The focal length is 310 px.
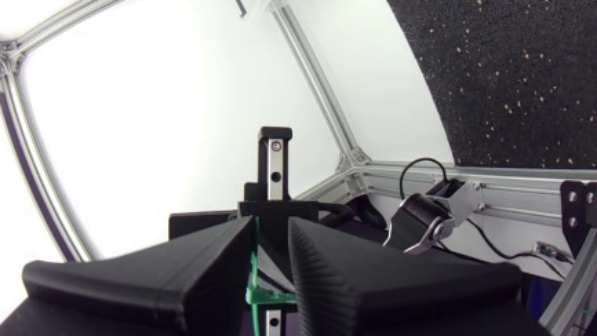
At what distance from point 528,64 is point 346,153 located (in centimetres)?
57.0

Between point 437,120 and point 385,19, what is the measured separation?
201mm

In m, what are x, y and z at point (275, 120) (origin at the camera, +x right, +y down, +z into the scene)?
(-0.060, -0.123, 0.803)

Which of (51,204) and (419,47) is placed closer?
(419,47)

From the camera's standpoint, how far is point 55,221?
588 mm

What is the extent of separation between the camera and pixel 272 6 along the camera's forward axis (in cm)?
59.1

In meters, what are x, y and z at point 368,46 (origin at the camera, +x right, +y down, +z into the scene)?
(0.143, -0.240, 0.580)

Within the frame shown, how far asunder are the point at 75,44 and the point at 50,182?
1.179 ft

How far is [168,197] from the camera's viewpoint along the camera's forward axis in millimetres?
721

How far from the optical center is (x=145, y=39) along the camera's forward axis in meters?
0.676

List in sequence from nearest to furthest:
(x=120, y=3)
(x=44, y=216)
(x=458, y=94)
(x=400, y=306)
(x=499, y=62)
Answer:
(x=400, y=306), (x=499, y=62), (x=458, y=94), (x=44, y=216), (x=120, y=3)

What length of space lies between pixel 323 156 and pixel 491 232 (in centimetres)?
48.4

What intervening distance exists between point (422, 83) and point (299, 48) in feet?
1.260

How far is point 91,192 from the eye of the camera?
0.650 m

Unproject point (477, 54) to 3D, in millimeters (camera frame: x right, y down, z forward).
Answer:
(249, -149, 359)

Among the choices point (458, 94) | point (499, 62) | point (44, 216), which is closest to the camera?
point (499, 62)

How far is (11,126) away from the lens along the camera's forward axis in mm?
532

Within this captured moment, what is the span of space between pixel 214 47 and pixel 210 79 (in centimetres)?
8.6

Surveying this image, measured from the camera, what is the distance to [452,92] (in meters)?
0.440

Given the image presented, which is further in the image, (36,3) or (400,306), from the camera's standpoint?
(36,3)

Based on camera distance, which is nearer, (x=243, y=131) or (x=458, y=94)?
(x=458, y=94)

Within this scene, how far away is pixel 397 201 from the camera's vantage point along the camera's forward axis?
2.521 ft

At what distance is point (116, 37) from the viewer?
0.648 metres
